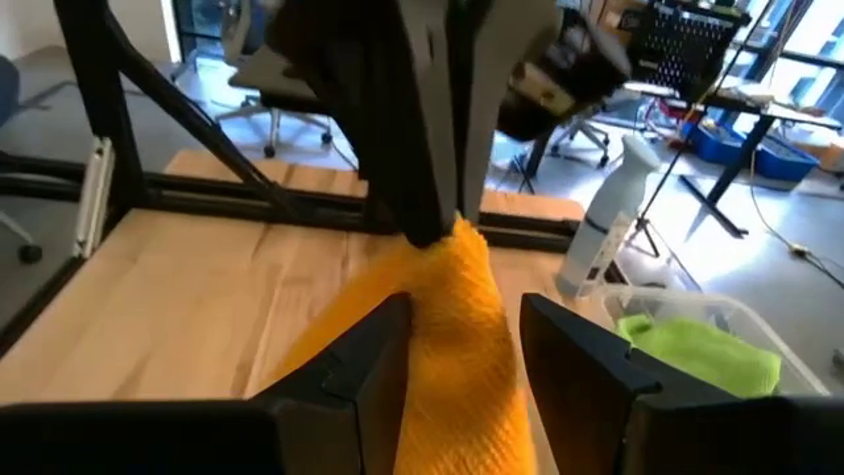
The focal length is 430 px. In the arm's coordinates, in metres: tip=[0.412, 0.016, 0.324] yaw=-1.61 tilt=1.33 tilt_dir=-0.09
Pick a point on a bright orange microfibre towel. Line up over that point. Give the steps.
Bright orange microfibre towel: pixel (464, 436)
Spot straight below the gripper: (471, 311)
Gap right in the image ≈ 0.001 m
Gap up in the image ≈ -0.024 m
Image right, in the arm's axes = (cos(yaw), sin(yaw)) = (cos(-1.61), sin(-1.61)) = (-0.039, -0.999)
Image up, in the arm's axes = (-sin(yaw), cos(yaw)) = (0.999, -0.039)
Move = gap right · image right + gap up · image up = 0.001 · (-0.039, -0.999) + (-0.024) · (0.999, -0.039) = (-0.024, 0.000) m
Target = tip + move = (0.412, 0.016) + (-0.024, 0.000) = (0.388, 0.016) m
Distance to move = √((-0.024)² + 0.000²) = 0.024 m
Already lined up (within 0.02 m)? 0.024 ≥ 0.02, so no
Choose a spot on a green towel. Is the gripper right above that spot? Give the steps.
Green towel: pixel (683, 342)
Spot straight below the gripper: (471, 311)
Gap right in the image ≈ 0.268 m
Gap up in the image ≈ 0.192 m (measured parallel to the ground, though from here the point appears below the landing spot)
Image right, in the arm's axes = (cos(yaw), sin(yaw)) = (cos(-1.61), sin(-1.61)) = (-0.039, -0.999)
Image up, in the arm's axes = (-sin(yaw), cos(yaw)) = (0.999, -0.039)
Move = gap right · image right + gap up · image up = 0.268 · (-0.039, -0.999) + 0.192 · (0.999, -0.039) = (0.181, -0.275) m
Target = tip + move = (0.412, 0.016) + (0.181, -0.275) = (0.593, -0.259) m
Distance to move = √(0.181² + (-0.275)²) = 0.329 m
Lined up (within 0.02 m)? 0.329 ≥ 0.02, so no
